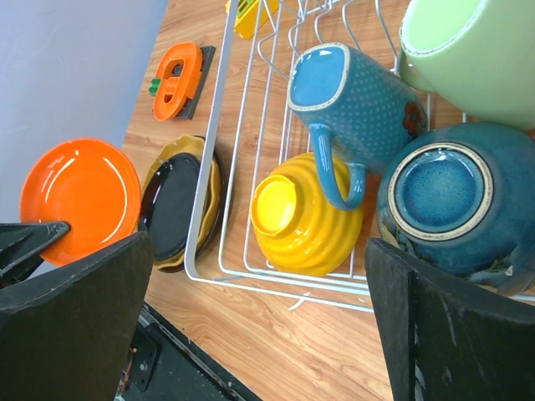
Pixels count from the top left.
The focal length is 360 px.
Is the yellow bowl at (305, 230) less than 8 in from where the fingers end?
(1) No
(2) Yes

(2)

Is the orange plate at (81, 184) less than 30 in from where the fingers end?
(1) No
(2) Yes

(2)

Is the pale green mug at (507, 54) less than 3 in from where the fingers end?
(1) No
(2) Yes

(1)

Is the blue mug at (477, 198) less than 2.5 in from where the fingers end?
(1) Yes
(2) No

(2)

